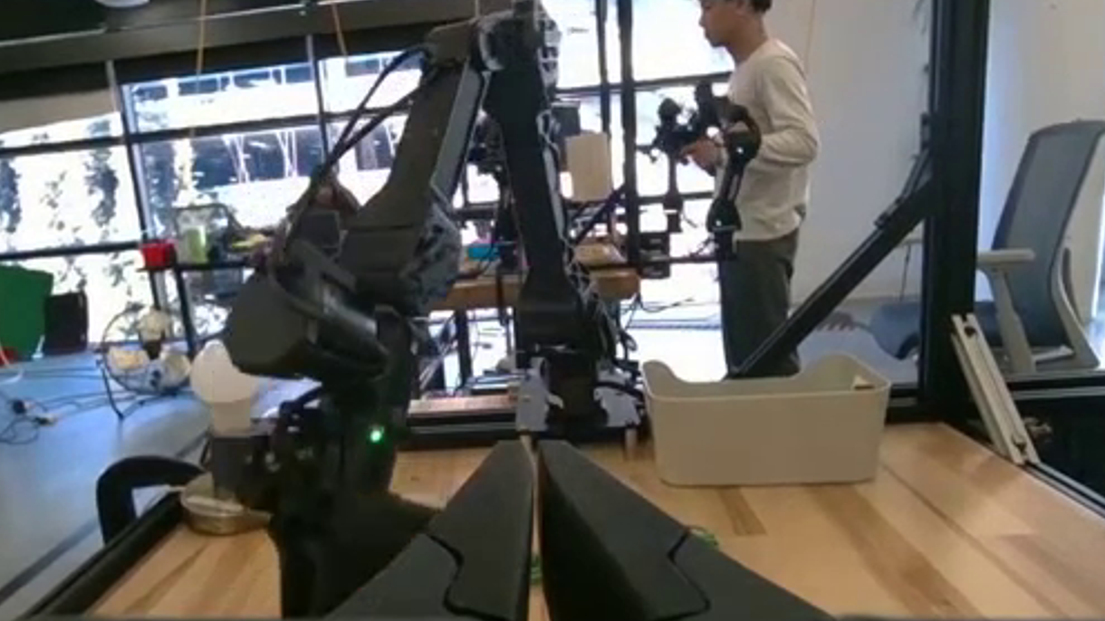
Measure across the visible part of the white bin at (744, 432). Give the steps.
Actual span ~ 18.3 cm
Edge pixels: (652, 425), (884, 417)
Apparent span = sqrt((884 - 652)**2 + (425 - 417)**2) = 232 px
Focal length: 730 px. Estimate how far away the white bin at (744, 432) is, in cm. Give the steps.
Distance from the camera = focal length * actual span / apparent span = 730 * 18.3 / 232 = 57.6 cm
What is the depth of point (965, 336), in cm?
67.2
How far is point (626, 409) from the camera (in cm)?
75.1
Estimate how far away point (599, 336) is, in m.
0.72
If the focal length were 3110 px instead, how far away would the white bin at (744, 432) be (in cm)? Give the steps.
Distance from the camera = focal length * actual span / apparent span = 3110 * 18.3 / 232 = 245.3 cm
